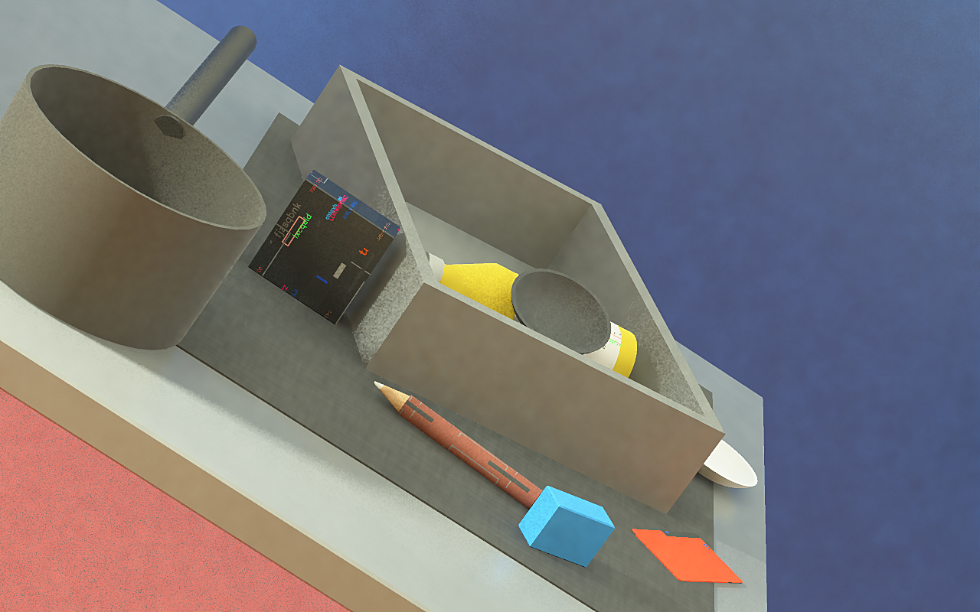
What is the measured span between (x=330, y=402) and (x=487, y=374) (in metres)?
0.149

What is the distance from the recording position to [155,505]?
3697 mm

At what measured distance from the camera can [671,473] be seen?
6.283ft

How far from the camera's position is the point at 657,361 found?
2.010m

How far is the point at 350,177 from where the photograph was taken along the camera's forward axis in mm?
2003

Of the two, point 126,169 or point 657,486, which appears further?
point 657,486

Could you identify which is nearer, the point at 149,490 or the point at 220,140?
the point at 220,140

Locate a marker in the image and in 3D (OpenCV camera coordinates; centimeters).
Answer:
(462, 447), at (-1.8, 9.4, 177.9)

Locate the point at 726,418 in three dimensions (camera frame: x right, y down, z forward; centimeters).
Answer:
(19.6, 9.3, 221.4)

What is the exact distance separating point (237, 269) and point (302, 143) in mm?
303

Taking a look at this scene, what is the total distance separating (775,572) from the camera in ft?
14.659

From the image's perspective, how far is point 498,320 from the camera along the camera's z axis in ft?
5.996

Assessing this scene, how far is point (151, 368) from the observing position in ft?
5.324

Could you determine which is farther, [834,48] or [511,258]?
[834,48]

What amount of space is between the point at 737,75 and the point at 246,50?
8.140 feet

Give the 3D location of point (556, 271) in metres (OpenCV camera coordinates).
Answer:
(0.049, -0.025, 1.974)

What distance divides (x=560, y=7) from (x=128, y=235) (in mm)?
2754

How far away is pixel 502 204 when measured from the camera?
2.203 meters

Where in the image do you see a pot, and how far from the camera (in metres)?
(108,227), 1.579 metres
